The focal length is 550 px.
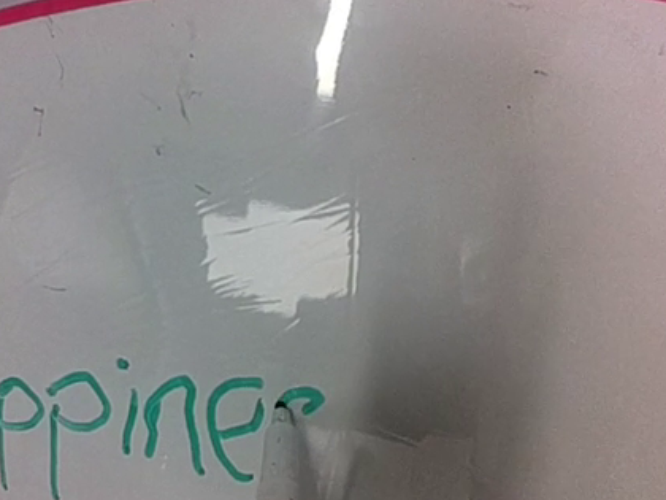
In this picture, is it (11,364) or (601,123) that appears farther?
(11,364)

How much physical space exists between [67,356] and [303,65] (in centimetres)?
10.9

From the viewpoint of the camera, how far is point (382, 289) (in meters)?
0.139

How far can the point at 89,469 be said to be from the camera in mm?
154

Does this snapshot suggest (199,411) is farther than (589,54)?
Yes

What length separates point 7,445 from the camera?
0.156 metres

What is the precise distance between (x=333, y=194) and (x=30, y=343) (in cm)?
10.5

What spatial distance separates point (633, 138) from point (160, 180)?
126mm

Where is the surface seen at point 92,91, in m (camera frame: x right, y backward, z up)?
(-0.067, -0.140, 0.046)

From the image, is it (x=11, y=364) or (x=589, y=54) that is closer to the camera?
(x=589, y=54)

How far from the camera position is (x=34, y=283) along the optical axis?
0.148 metres

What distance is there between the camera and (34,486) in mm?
157

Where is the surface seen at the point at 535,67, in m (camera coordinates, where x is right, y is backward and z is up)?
(0.052, -0.128, 0.046)

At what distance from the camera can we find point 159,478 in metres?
0.152

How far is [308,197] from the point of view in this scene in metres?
0.138

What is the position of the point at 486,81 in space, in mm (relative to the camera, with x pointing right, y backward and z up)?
(39, -130, 42)

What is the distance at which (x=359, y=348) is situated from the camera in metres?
0.141

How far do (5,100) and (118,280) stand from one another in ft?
0.222

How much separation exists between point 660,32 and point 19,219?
192mm

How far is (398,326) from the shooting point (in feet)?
0.458

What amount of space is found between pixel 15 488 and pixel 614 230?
0.209m
